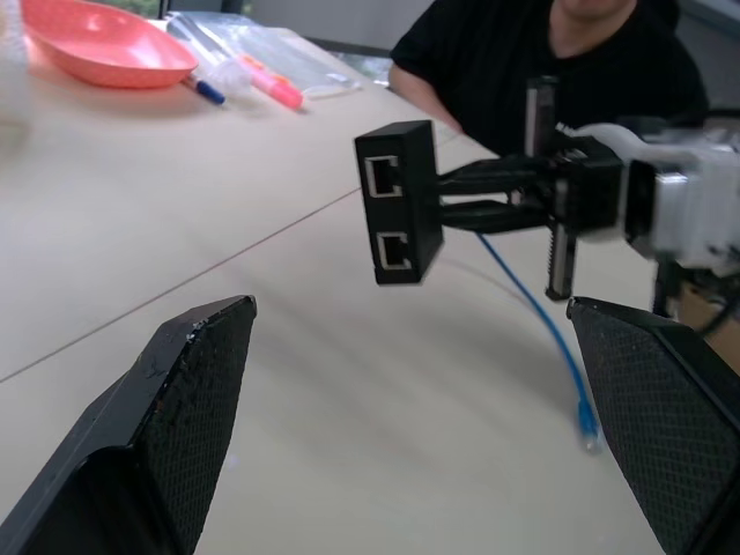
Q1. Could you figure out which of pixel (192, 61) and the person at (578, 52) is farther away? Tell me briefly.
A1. The person at (578, 52) is the farther one.

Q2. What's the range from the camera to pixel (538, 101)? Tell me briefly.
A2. I'd estimate 8.5 in.

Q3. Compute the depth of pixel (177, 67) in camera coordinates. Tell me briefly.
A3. 16.7 in.

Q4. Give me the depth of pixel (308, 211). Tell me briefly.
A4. Maybe 14.7 in.

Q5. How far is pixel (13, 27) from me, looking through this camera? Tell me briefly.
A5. 11.0 in, roughly.

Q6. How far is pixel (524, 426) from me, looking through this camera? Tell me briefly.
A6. 11.2 in from the camera.

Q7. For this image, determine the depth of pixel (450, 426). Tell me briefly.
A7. 10.3 in from the camera.

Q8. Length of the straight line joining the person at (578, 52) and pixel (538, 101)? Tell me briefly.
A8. About 25.6 in.

